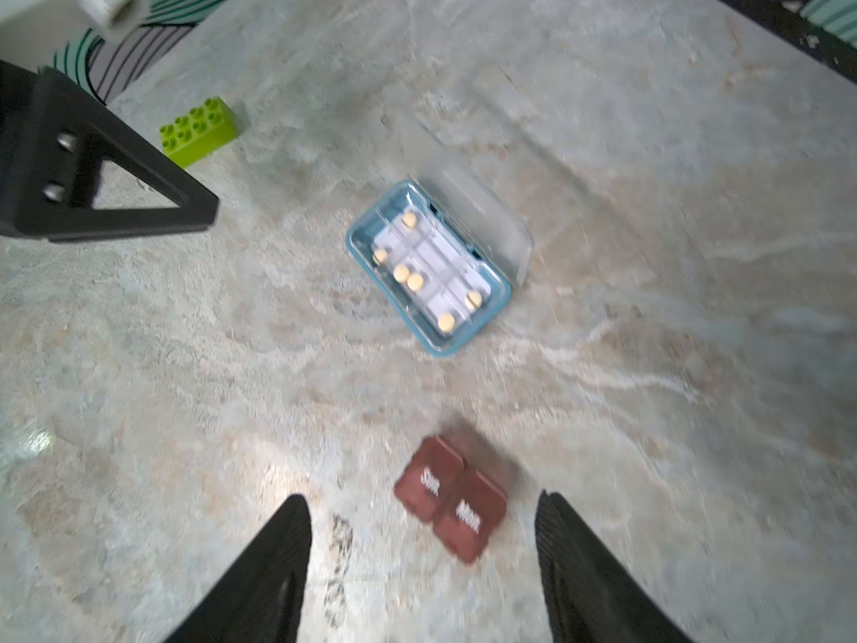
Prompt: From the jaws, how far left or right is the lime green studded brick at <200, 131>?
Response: That's 19.1 cm to the left.

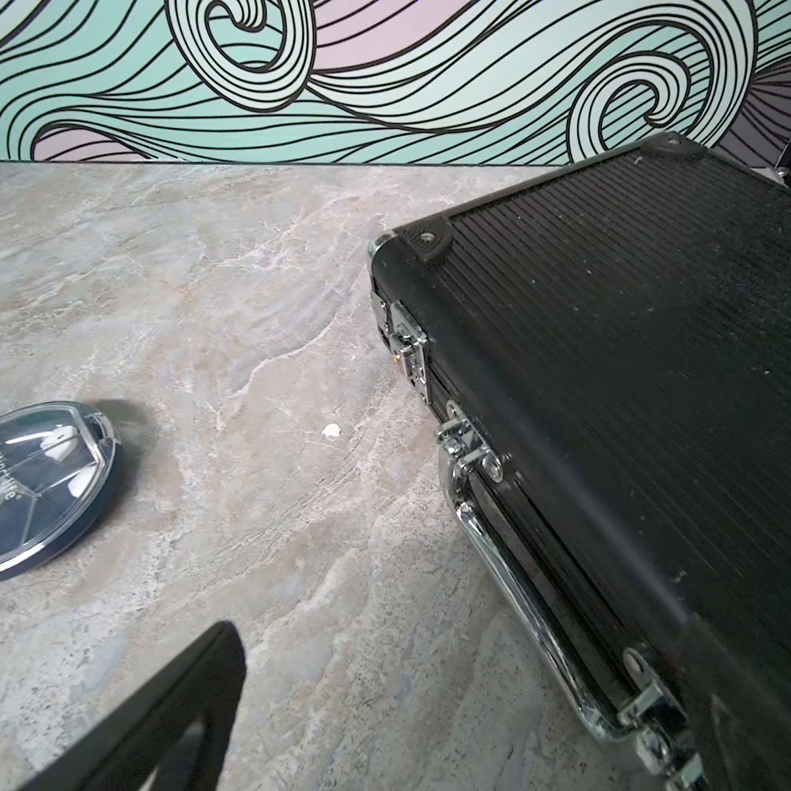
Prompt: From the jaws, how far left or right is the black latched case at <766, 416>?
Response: That's 10.5 cm to the right.

